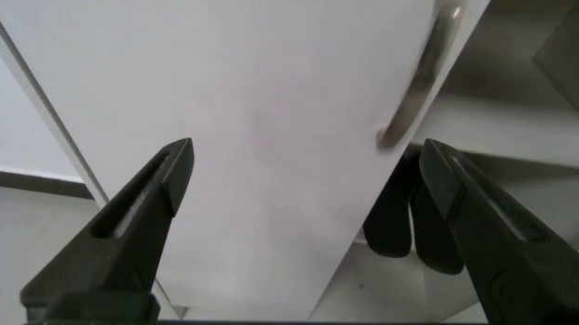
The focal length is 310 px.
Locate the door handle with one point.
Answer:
(423, 76)

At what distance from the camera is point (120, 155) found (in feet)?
1.022

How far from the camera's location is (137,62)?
235 millimetres

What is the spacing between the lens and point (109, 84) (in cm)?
25.2

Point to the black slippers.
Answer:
[392,225]

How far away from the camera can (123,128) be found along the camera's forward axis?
0.286 metres

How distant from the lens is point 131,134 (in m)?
0.290

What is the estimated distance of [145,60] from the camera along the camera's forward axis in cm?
23.3

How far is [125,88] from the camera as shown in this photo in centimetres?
25.3

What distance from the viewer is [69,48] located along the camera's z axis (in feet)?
0.753
